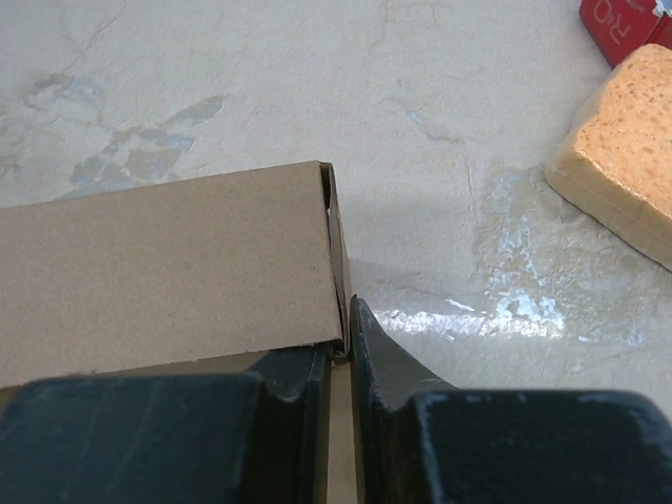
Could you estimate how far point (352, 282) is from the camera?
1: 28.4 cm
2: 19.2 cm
2
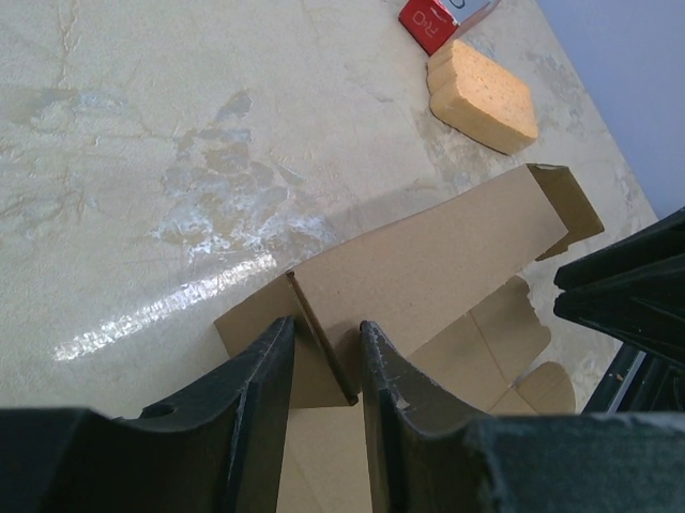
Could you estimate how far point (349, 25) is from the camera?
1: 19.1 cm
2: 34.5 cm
2
